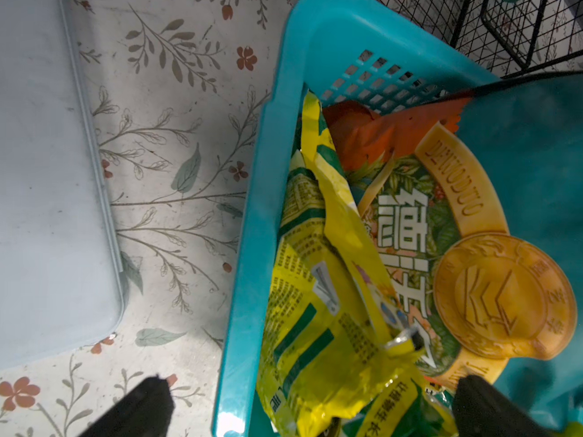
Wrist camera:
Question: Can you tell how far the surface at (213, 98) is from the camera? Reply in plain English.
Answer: The distance between the lens and the surface at (213, 98) is 224mm.

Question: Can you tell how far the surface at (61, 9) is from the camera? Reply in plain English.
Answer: The distance between the lens and the surface at (61, 9) is 164mm.

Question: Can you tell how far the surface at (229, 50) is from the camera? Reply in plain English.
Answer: The distance between the lens and the surface at (229, 50) is 226mm.

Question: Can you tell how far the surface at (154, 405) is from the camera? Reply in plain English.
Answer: The distance between the lens and the surface at (154, 405) is 90mm.

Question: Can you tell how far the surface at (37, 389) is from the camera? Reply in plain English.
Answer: The distance between the lens and the surface at (37, 389) is 194mm.

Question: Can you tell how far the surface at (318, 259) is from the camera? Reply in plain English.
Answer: The distance between the lens and the surface at (318, 259) is 125mm.

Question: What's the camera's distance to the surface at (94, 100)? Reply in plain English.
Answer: In this image, the depth of the surface at (94, 100) is roughly 197mm.

